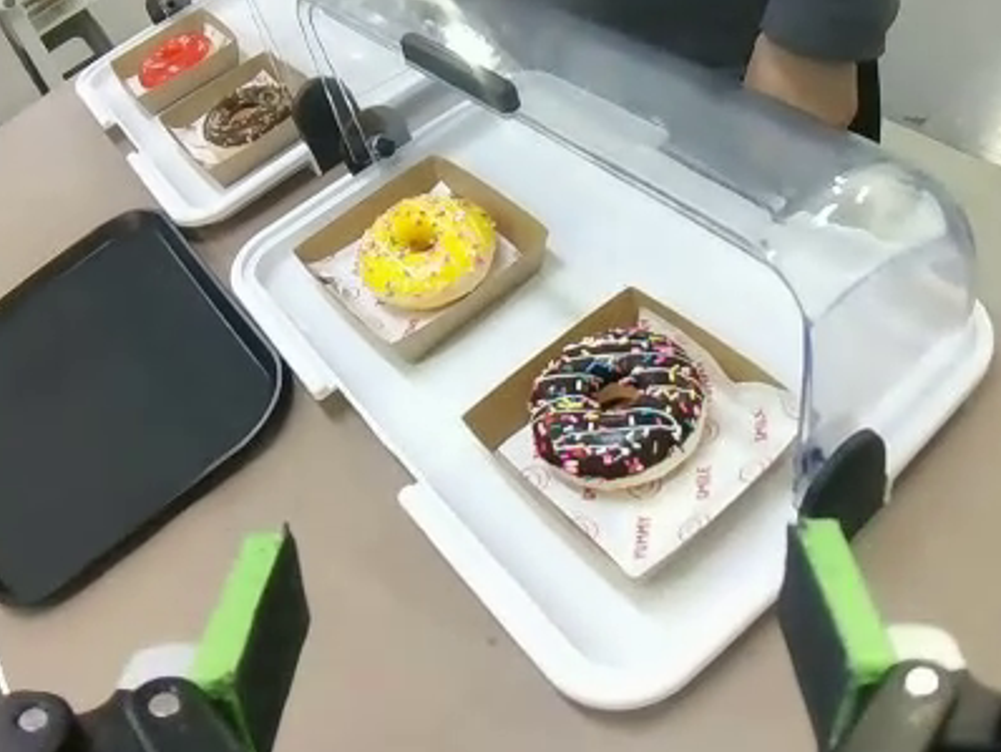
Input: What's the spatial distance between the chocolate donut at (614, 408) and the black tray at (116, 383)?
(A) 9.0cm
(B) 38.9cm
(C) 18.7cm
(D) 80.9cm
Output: B
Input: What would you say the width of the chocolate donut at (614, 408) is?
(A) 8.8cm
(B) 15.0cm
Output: A
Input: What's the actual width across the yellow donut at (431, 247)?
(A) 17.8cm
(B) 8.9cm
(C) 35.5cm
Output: B
